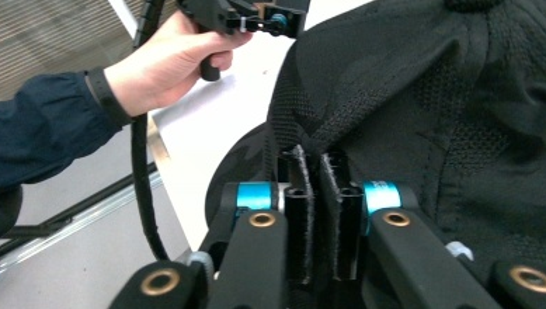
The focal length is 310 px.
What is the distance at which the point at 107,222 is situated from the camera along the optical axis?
4.515ft

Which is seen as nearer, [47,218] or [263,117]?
[263,117]

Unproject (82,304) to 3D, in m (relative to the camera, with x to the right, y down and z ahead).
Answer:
(-0.707, 0.555, 1.132)

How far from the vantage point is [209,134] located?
1.054ft

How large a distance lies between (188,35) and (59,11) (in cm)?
230.4

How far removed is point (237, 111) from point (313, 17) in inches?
8.91

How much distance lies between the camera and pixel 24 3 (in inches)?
75.33

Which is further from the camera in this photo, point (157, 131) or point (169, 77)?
point (157, 131)

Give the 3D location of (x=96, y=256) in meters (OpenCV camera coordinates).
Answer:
(-0.730, 0.421, 1.264)

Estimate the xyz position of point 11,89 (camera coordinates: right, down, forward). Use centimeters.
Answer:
(-178.8, -44.7, 211.6)

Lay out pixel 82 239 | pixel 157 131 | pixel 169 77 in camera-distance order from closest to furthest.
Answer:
1. pixel 169 77
2. pixel 157 131
3. pixel 82 239

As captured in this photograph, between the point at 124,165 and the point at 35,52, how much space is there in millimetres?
1239

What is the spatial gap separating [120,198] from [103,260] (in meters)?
0.294

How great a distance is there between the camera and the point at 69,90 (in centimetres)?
28.3

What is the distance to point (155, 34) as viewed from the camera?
1.017ft

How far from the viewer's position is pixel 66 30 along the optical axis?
81.57 inches

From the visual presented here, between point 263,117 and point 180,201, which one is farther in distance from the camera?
point 263,117

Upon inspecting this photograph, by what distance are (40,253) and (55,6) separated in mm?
1565

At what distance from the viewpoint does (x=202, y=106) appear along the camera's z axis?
1.209 feet

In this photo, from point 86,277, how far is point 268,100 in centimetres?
126.3

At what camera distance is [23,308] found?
3.915 feet

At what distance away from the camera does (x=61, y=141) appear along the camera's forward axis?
0.936ft

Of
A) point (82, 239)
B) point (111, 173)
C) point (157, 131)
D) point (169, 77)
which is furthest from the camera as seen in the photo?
point (111, 173)
